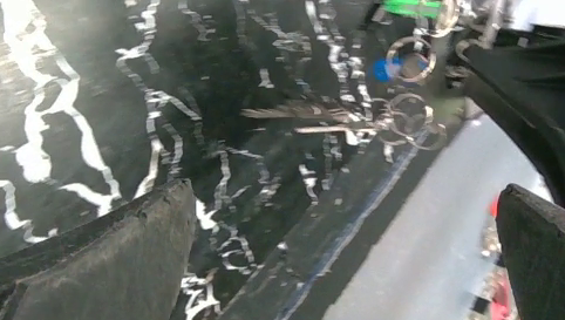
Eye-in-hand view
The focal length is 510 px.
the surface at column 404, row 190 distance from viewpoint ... 0.57 m
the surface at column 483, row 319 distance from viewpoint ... 0.89 m
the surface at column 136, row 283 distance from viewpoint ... 0.12 m
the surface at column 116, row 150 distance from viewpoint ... 0.30 m
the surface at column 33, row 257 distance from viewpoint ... 0.10 m
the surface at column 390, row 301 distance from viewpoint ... 0.61 m
